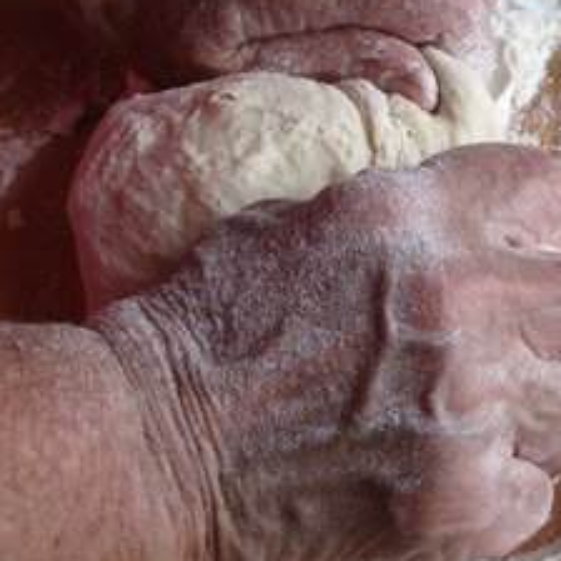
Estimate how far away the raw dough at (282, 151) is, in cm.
30.0
